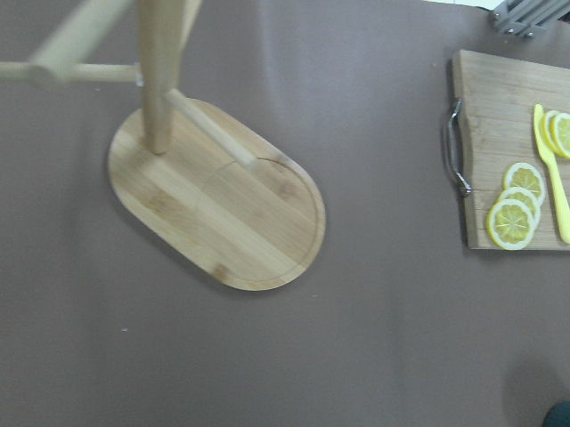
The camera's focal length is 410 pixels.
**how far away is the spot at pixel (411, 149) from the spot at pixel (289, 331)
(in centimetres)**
~24.4 centimetres.

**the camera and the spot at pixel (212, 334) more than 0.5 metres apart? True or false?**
False.

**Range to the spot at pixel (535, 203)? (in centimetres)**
~47.1 centimetres.

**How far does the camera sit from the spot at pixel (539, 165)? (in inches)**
~19.5 inches.

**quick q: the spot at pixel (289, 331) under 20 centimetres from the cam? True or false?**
False.

